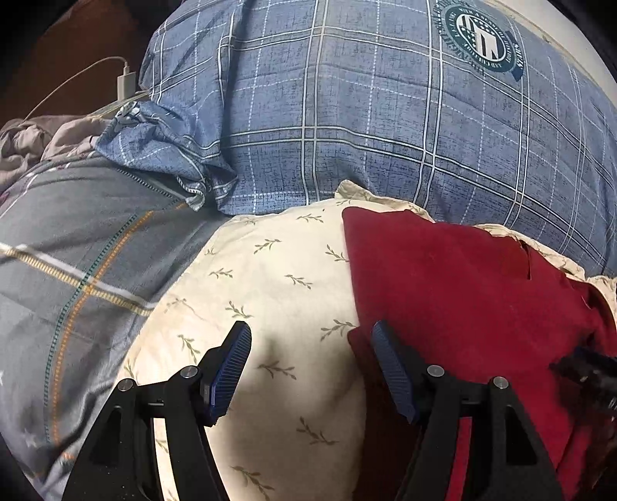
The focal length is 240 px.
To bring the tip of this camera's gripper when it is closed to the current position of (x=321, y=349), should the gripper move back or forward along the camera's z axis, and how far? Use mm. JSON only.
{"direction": "forward", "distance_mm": 25}

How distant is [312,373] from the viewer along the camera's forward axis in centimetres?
14.3

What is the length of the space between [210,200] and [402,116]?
0.895ft

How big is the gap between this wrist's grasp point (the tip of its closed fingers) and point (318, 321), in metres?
0.040

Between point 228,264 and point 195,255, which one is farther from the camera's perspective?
point 195,255

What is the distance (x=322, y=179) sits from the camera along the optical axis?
0.285m

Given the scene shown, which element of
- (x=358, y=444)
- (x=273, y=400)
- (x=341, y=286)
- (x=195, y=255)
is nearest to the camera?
(x=358, y=444)

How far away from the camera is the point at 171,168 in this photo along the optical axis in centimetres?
23.2

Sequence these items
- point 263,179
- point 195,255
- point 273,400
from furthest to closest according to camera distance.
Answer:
point 263,179
point 195,255
point 273,400

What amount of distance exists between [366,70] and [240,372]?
32.7 centimetres

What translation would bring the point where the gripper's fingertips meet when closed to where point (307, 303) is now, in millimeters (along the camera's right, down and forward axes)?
(-3, -3, 49)

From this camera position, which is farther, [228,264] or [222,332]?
[228,264]

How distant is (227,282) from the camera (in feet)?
0.648

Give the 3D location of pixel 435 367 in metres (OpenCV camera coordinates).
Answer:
(0.047, 0.040, 0.075)

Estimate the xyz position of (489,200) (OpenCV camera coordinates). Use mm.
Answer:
(240, -83, 246)

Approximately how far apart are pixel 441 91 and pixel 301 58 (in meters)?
0.184

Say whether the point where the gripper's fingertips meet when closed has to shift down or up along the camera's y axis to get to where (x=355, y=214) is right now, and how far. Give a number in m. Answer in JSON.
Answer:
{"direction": "up", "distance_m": 0.075}

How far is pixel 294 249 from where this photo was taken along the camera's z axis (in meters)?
0.220

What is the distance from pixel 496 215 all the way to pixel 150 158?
456 mm

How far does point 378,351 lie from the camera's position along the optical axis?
0.106 m

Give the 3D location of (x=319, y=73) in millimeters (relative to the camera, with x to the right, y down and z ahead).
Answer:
(11, -232, 225)

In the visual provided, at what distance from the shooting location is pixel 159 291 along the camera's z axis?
0.682ft

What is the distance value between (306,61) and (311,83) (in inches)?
1.51

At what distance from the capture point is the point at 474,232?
21.9 cm

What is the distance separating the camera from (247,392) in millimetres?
132

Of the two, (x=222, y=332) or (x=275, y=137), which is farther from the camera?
(x=275, y=137)

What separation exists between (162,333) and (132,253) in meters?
0.096
